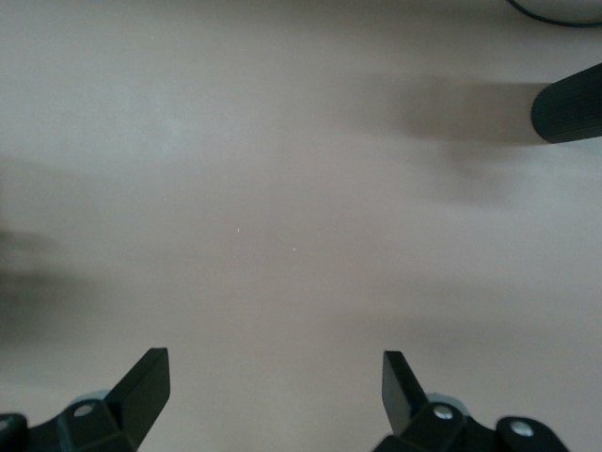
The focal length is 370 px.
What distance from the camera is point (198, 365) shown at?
0.638m

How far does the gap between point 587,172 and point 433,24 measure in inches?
13.68

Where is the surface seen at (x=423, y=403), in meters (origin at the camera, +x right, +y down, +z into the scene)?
(0.038, 0.055, 0.114)

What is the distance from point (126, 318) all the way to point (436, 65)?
0.664 meters

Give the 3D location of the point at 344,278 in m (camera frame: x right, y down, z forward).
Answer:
(0.070, 0.086, 0.615)

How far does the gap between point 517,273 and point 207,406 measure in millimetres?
588

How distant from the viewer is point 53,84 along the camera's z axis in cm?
57.6

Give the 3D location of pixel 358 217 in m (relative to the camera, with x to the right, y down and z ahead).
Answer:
(0.091, -0.016, 0.601)

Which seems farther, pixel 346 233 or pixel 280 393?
pixel 280 393

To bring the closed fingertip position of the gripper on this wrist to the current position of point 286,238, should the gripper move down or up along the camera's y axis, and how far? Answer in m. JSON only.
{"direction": "up", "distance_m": 0.041}

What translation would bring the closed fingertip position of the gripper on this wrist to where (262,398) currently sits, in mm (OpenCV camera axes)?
(-61, 245, 481)

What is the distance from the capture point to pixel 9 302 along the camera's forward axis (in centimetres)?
62.5

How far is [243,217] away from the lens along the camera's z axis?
602 millimetres

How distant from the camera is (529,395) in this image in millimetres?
639

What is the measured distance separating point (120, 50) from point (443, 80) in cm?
51.1

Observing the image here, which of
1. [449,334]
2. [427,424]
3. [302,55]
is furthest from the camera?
[449,334]

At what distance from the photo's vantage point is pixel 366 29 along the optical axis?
56.2cm

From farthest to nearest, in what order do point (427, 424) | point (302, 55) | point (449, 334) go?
1. point (449, 334)
2. point (302, 55)
3. point (427, 424)

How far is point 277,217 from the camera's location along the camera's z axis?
602mm

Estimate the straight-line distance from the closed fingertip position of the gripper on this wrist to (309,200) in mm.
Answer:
447

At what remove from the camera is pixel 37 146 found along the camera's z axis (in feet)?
1.933

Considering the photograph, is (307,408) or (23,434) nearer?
(23,434)

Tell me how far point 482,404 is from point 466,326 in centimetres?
15.1

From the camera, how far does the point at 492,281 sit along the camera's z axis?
0.613 metres

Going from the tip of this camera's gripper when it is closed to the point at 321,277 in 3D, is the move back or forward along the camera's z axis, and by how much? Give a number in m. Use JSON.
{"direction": "forward", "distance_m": 0.451}

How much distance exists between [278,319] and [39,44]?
23.03 inches

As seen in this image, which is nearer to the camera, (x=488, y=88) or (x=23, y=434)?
(x=23, y=434)
